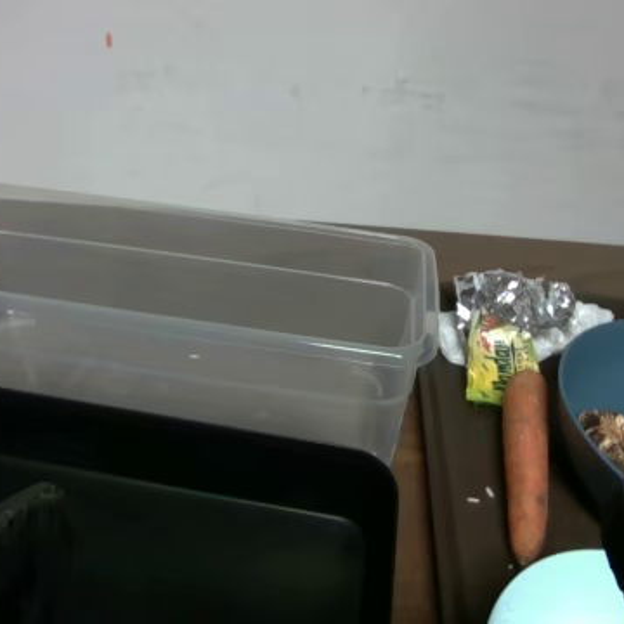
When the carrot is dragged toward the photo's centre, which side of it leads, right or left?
left
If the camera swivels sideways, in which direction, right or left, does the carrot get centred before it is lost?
right
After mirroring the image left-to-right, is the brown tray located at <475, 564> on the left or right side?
left
